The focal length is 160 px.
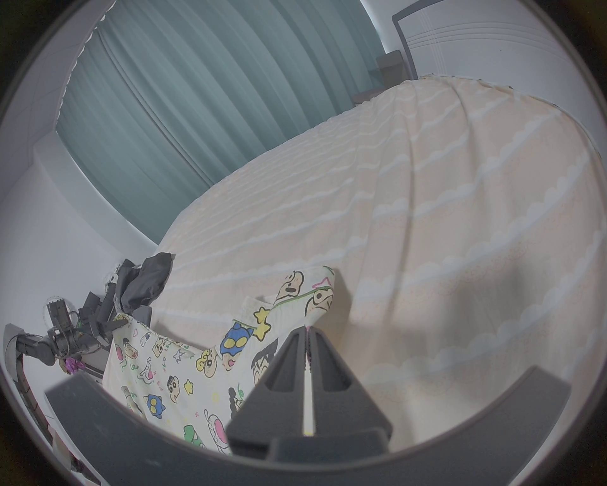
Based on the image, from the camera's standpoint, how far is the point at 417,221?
159mm

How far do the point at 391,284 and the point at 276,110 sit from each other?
1.318 metres

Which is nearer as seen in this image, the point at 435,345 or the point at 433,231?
the point at 435,345

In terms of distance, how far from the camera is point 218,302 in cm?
25.3

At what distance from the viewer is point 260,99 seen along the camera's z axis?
35.53 inches

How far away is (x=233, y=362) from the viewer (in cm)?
13.3

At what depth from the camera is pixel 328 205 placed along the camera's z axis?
0.895 feet

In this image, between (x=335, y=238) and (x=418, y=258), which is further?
(x=335, y=238)

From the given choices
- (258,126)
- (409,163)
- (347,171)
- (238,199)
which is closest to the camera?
(409,163)

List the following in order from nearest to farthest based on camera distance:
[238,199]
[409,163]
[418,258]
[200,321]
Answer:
[418,258] < [409,163] < [200,321] < [238,199]

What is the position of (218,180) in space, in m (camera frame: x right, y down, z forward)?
(-0.786, -0.581, 1.367)

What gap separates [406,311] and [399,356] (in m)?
0.038

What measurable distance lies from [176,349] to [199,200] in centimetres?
110.2

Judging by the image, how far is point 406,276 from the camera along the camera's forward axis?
0.452ft

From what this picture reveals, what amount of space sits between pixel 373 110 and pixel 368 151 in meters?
0.275

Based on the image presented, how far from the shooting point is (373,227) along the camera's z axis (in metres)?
0.192

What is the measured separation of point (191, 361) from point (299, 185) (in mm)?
383

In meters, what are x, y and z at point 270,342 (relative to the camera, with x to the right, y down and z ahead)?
(-0.027, 0.081, 0.119)

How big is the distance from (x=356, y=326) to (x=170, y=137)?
1760mm

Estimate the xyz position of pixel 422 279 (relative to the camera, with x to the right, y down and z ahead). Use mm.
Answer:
(111, 34, 129)

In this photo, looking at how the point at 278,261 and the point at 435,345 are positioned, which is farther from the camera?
the point at 278,261

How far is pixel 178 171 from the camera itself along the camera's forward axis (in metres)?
1.258

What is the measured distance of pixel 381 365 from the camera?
0.104 metres
